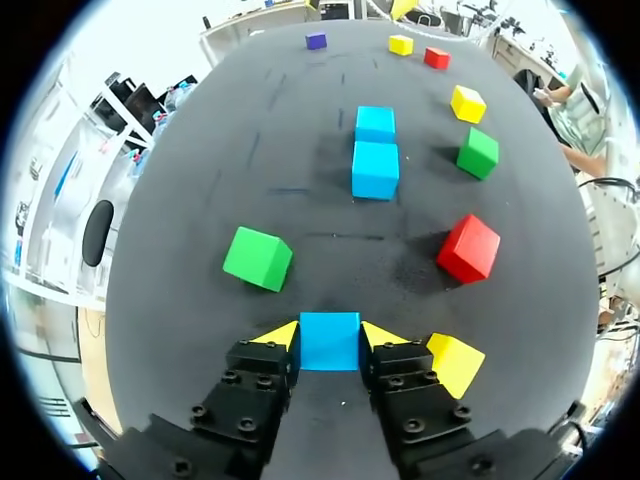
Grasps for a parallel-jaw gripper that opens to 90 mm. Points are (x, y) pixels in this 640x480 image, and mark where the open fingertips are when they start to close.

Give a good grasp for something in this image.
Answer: [[338, 175], [407, 180]]

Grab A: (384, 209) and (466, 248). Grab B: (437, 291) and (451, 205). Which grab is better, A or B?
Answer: B

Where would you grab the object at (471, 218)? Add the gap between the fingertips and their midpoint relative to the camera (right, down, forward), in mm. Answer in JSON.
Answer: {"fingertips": [[426, 220], [494, 285]], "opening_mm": 73, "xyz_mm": [94, 6, 126]}

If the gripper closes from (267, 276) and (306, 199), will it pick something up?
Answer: No

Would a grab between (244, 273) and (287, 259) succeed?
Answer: No

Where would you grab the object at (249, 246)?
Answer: [[244, 301], [285, 224]]

